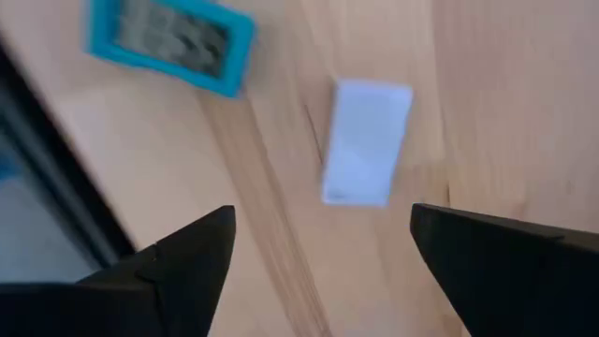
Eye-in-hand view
Which way must you shift to be aligned with the teal framed block seen at (170, 42): left or right?

left

Which way must you shift to be aligned with the flat pale-blue block seen at (368, 140): left or right?

right

If the gripper moves 0.022 m in the direction it points, is it still short of the flat pale-blue block seen at (368, 140), or not? True or false?

true

